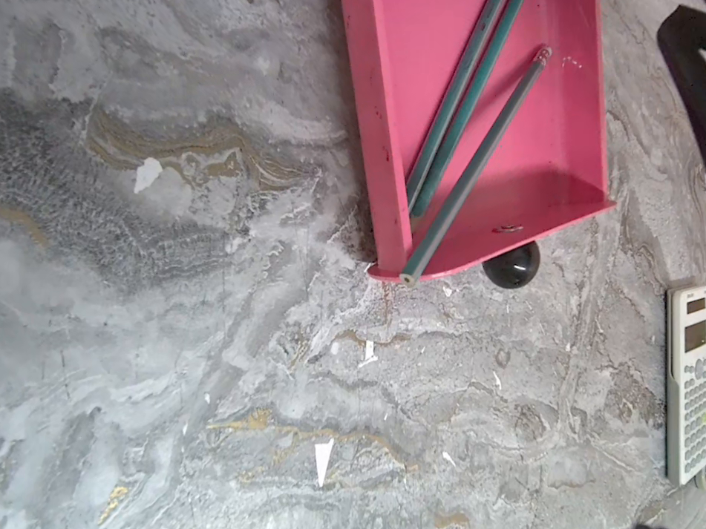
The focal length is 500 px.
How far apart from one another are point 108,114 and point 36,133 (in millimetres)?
21

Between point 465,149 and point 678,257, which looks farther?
point 678,257

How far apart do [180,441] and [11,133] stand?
0.108 metres

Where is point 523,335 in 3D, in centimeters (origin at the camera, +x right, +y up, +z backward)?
(10.8, -4.2, -30.6)

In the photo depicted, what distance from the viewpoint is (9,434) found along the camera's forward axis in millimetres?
157

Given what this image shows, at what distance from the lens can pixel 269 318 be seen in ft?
0.673

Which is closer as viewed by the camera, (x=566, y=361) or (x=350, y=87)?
(x=350, y=87)

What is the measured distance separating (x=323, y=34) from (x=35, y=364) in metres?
0.159

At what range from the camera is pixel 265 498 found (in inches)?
8.09

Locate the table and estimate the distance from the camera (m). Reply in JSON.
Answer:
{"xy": [79, 199], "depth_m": 0.167}

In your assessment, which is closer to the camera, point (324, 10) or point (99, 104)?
point (99, 104)

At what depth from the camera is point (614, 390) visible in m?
0.378

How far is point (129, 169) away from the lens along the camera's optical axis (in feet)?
0.573

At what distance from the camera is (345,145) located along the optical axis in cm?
22.5

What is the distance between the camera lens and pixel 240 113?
0.197 metres

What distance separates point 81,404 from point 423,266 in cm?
13.1

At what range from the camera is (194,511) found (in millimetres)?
189

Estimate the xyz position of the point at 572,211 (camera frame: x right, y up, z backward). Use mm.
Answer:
(126, 29, -275)
